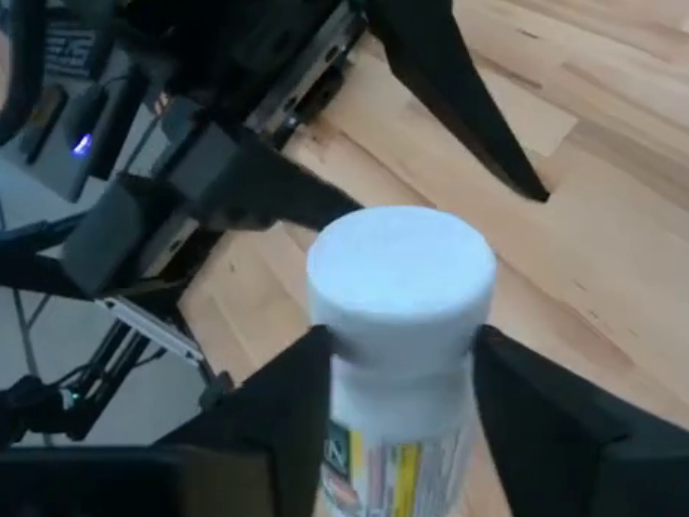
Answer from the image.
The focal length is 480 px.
- Give the depth of the spot at (391, 186) relative to the camera. Use m. Answer in JSON.
- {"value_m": 0.519}
- Give the depth of the spot at (654, 170) relative to the camera. Use m. Answer in JSON.
- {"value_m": 0.367}
- Give the depth of the spot at (541, 495) relative to the camera. Use m. Answer in JSON.
- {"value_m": 0.072}
